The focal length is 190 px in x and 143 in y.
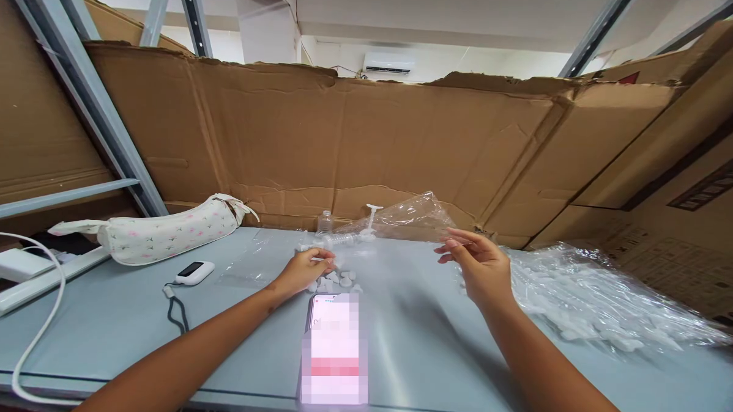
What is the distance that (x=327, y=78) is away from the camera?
36.9 cm

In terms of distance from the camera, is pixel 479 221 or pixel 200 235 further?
pixel 479 221

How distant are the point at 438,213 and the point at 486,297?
0.148 metres

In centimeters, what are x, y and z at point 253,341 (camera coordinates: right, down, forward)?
(-17.0, 27.4, 25.8)

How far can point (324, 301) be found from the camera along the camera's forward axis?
309mm

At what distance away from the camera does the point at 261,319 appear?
0.234m

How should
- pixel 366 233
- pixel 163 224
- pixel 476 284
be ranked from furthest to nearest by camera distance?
pixel 366 233 > pixel 163 224 > pixel 476 284

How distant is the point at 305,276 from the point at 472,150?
49.0 cm

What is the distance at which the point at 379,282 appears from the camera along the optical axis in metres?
0.398

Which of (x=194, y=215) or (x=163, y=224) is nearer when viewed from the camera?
(x=163, y=224)

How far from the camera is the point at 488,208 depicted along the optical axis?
1.844 ft

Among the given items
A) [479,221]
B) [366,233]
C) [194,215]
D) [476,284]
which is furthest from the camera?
[479,221]

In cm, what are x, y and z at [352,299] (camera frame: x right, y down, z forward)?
(-2.3, 19.6, 30.0)

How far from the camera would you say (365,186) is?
1.673 ft

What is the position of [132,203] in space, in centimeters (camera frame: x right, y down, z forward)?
(-62.0, -1.1, 41.3)

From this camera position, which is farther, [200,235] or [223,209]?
[223,209]

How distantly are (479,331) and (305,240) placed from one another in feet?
1.278

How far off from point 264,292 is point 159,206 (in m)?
0.470

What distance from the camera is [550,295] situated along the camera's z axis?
411mm

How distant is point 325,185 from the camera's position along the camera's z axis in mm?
493

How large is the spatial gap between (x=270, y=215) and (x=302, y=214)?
9.0 cm

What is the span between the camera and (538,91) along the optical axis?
16.91 inches

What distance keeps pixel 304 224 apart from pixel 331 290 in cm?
25.4
